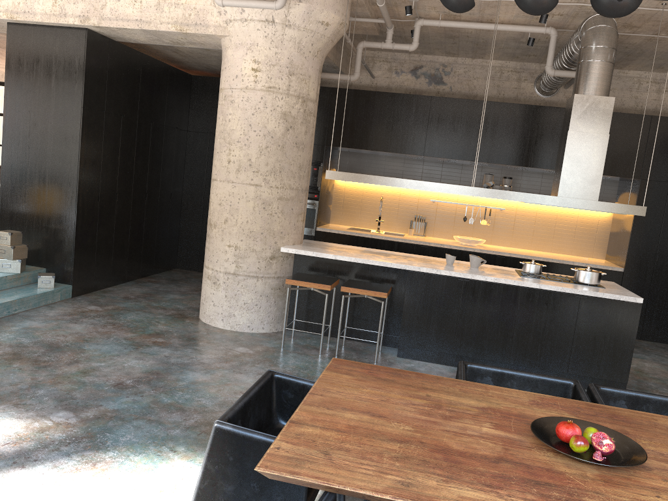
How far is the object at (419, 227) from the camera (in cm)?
928.9
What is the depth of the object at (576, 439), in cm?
232.6
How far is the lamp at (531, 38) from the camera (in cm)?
696.3
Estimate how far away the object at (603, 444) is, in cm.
229.5
